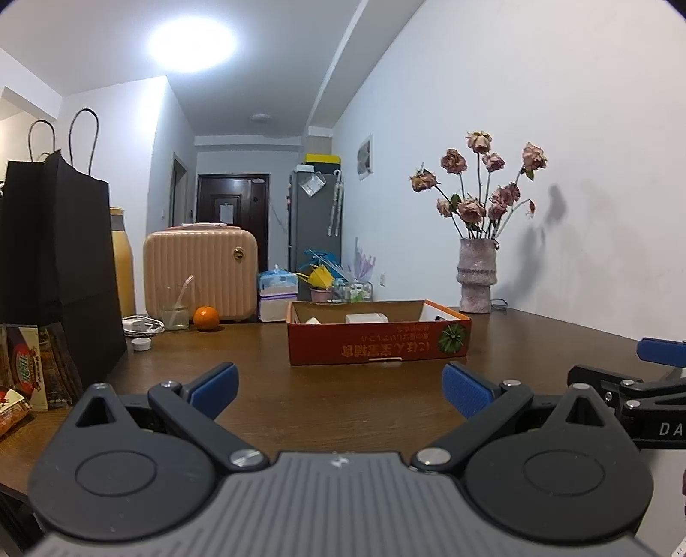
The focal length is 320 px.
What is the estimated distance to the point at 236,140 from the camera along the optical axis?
4.383 m

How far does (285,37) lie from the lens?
2035 millimetres

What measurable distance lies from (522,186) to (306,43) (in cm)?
226.7

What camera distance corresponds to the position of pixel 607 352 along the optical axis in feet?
1.649

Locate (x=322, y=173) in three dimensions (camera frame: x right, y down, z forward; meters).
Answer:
(-0.215, -1.252, 3.410)

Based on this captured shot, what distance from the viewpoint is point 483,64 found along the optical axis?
104.5 cm

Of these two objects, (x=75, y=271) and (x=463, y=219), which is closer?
(x=75, y=271)

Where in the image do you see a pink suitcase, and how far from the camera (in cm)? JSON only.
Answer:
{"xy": [199, 267], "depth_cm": 73.5}

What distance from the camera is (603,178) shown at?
630 millimetres

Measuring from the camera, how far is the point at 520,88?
2.874 ft

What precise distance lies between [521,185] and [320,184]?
8.669 ft

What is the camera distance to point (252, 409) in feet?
1.166

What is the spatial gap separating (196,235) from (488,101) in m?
1.220

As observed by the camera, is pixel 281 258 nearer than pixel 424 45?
No

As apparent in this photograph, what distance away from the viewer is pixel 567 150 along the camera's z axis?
2.435 ft

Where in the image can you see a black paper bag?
(55, 265)

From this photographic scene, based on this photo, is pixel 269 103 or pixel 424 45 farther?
pixel 269 103

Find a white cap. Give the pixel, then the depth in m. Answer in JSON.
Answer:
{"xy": [141, 343], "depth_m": 0.517}

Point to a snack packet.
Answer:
[25,373]

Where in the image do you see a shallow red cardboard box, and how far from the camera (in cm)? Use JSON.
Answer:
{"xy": [378, 342], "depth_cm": 52.4}

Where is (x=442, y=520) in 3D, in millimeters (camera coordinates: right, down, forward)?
(15, 35, 36)

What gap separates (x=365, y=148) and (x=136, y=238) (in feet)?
7.298

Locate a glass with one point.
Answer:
[174, 306]
